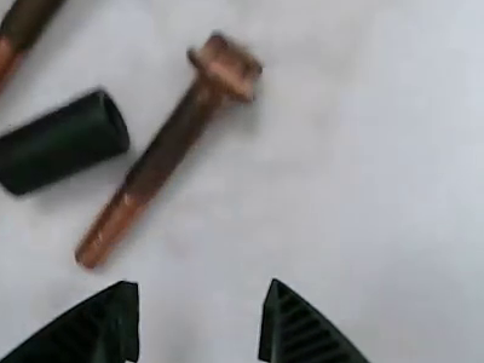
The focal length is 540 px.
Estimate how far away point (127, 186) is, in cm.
15.1
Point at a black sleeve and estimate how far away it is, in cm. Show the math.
Location: (58, 142)
Edge pixels: (44, 115), (71, 175)
Span in the image = sqrt((71 - 44)^2 + (175 - 115)^2) = 66 px
Physical span ≈ 1.7 cm
Distance = focal length * physical span / span in the image = 540 * 1.7 / 66 = 13.9 cm
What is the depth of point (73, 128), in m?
0.14
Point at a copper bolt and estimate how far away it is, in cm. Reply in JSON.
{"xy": [166, 150], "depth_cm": 14.5}
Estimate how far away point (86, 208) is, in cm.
16.5
